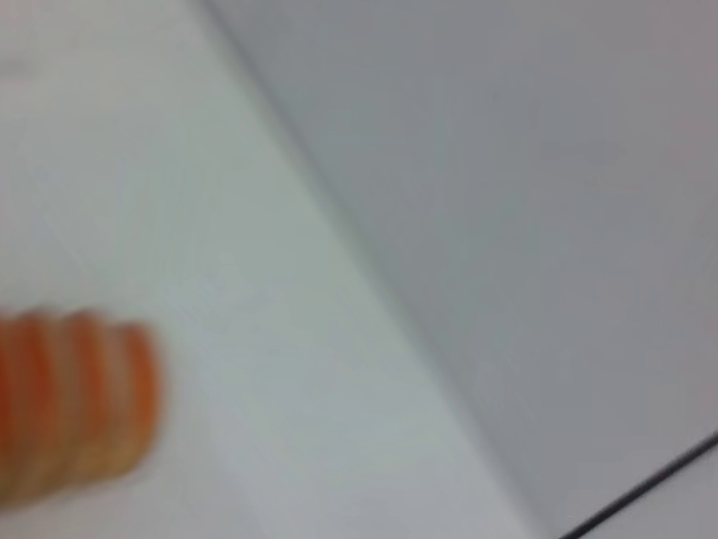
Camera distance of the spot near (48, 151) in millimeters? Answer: 440 millimeters
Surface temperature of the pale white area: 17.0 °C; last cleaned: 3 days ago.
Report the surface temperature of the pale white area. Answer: The surface temperature of the pale white area is given as 17.0 °C.
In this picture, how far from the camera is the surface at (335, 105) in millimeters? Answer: 491 millimeters
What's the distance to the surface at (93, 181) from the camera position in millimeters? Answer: 442 millimeters
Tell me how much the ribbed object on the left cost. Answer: I can't tell its price from the photo.
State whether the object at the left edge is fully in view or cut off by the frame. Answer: It is cut off by the left edge of the frame.
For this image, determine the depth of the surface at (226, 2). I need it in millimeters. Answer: 538 millimeters
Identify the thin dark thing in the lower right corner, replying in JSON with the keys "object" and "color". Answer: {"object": "thin straight rod or cable", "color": "black"}
